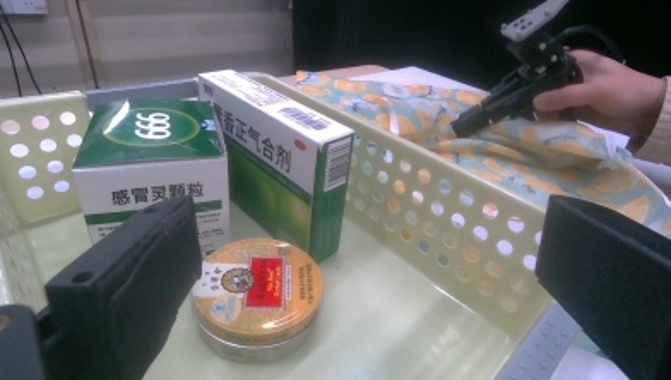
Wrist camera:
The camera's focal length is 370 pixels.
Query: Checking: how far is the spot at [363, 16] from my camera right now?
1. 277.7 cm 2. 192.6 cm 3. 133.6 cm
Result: 3. 133.6 cm
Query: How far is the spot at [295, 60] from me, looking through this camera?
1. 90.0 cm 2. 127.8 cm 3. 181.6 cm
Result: 3. 181.6 cm
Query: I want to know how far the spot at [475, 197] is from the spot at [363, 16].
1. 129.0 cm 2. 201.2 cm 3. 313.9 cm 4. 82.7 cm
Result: 1. 129.0 cm
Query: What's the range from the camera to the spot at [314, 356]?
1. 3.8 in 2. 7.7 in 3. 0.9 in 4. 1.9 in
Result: 2. 7.7 in
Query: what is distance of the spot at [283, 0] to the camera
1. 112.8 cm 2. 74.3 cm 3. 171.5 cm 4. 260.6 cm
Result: 3. 171.5 cm
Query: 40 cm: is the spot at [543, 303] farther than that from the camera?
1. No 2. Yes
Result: 1. No
